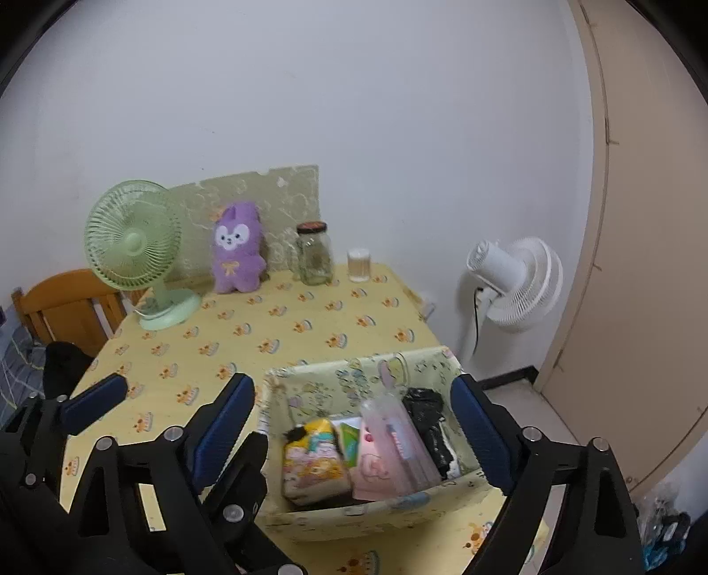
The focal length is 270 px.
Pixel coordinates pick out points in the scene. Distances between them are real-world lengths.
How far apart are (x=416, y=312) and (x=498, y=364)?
83.8 cm

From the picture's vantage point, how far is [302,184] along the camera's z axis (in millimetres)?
633

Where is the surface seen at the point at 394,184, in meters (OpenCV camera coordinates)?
(0.114, -0.314, 0.667)

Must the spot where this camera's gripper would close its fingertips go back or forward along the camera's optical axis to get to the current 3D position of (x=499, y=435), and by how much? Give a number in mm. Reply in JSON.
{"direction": "back", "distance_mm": 58}

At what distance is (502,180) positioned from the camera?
69.1 cm

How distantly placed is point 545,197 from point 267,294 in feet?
3.135

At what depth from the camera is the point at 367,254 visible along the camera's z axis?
630 millimetres

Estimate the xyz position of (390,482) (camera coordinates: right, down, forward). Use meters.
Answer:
(0.031, 0.143, 0.182)

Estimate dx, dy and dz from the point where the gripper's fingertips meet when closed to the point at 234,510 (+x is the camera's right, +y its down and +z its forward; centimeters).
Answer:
(-3.8, 2.8, -6.8)

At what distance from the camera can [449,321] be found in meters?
0.918

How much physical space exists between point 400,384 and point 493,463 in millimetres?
216

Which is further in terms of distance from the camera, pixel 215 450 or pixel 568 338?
pixel 568 338

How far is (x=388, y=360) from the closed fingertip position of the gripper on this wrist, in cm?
14.8

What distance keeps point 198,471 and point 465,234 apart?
0.847m

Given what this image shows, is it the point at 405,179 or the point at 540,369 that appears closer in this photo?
the point at 405,179

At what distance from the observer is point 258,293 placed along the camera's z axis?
24.20 inches

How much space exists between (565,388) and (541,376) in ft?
0.565

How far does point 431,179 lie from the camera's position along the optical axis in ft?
2.199

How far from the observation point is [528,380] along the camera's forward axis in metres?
1.214

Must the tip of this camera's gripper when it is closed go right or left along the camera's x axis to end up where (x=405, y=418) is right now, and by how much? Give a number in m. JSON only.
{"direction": "right", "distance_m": 0.046}

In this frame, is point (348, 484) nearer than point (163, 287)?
Yes

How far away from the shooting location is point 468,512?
0.193 meters

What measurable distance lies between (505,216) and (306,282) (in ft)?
2.168

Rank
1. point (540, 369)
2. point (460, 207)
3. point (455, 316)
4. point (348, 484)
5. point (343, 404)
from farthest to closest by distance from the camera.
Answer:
1. point (540, 369)
2. point (455, 316)
3. point (460, 207)
4. point (343, 404)
5. point (348, 484)

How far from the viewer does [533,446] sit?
0.062 meters

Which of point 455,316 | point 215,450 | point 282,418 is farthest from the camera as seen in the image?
point 455,316

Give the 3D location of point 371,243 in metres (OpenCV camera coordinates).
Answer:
(0.054, -0.165, 0.737)
